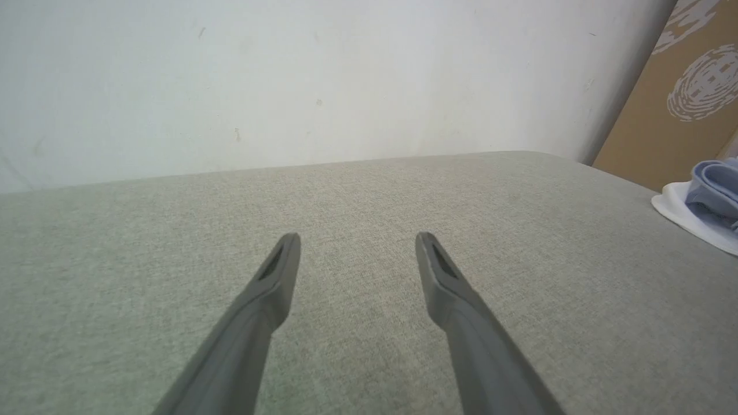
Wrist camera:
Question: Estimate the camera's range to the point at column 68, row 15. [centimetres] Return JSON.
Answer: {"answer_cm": 25.6}

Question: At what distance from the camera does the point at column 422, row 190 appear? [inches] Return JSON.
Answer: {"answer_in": 11.3}

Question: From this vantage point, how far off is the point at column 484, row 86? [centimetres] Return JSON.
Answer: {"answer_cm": 56.2}

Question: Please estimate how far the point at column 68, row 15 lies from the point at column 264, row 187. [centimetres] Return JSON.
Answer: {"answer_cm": 26.4}

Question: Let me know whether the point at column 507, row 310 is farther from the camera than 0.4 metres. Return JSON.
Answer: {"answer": false}

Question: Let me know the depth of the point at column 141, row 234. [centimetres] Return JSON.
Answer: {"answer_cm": 19.7}

